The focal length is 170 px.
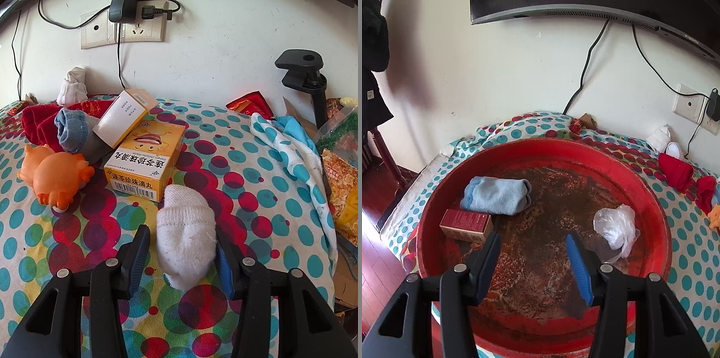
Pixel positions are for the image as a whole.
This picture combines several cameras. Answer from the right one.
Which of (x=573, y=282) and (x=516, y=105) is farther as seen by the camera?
(x=516, y=105)

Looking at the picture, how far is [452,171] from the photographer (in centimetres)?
24.7

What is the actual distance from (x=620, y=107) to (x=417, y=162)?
4.208ft

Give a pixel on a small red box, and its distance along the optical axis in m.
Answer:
(466,229), 0.181 m

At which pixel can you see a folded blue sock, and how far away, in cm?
[495, 195], 21.1 cm

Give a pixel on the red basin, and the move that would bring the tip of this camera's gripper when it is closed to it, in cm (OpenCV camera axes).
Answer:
(656,209), offset (17.6, -0.2, 7.5)

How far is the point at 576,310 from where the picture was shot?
0.458ft

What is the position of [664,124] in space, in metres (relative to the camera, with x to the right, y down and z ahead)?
(0.346, -0.157, 0.364)

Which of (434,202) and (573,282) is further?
(434,202)

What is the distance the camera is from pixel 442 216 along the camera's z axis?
0.702ft

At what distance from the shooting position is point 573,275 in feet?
0.56

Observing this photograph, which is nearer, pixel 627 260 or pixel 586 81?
pixel 627 260

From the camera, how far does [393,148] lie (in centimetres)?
105.5

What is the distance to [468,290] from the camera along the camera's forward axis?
5.9 cm

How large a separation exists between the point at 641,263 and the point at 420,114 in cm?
101.7

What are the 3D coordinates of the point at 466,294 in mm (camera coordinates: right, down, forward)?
(-33, 50, 56)

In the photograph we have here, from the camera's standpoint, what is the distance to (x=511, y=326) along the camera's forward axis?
0.406 ft

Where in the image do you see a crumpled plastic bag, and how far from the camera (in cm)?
[615,225], 18.1 cm

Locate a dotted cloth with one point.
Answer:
[701,262]

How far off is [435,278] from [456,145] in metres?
0.65

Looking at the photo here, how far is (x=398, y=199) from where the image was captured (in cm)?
43.9

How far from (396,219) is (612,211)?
583 millimetres
